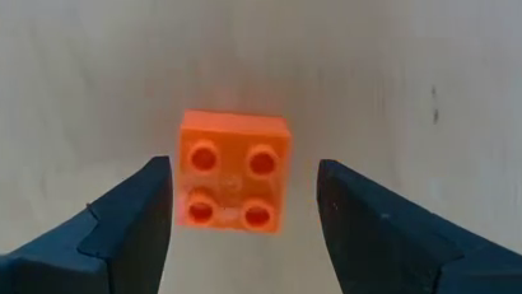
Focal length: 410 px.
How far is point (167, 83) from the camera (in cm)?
13.3
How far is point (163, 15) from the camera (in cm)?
12.8
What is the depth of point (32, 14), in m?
0.129
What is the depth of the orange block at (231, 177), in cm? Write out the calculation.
Actual span ≈ 3.4 cm
Edges: (227, 230), (236, 113)
Span in pixels = √((236 - 227)² + (230 - 113)²) = 117 px
Distance from the camera = focal length · actual span / span in pixels = 410 · 3.4 / 117 = 11.9 cm
